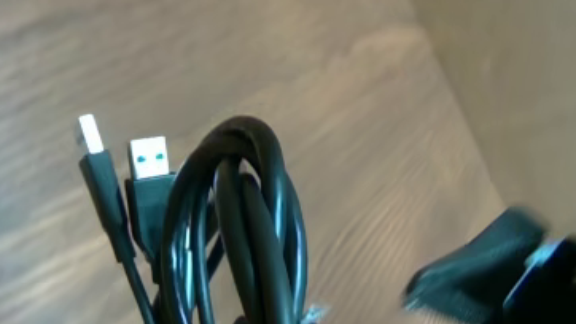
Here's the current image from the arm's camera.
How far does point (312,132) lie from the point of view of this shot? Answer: 21.5 in
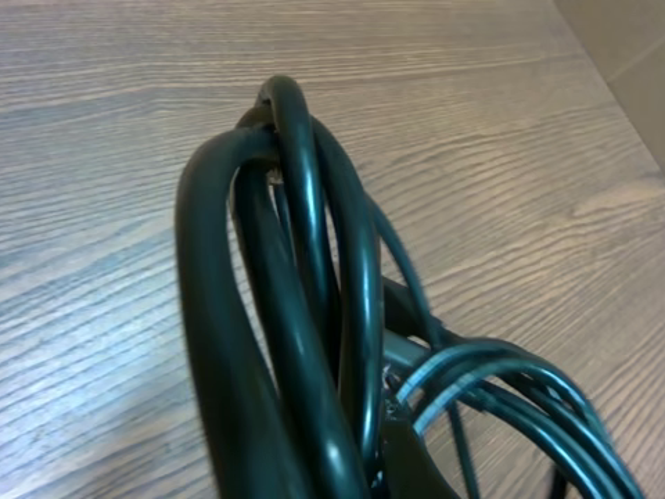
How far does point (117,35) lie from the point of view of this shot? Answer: 13.9 in
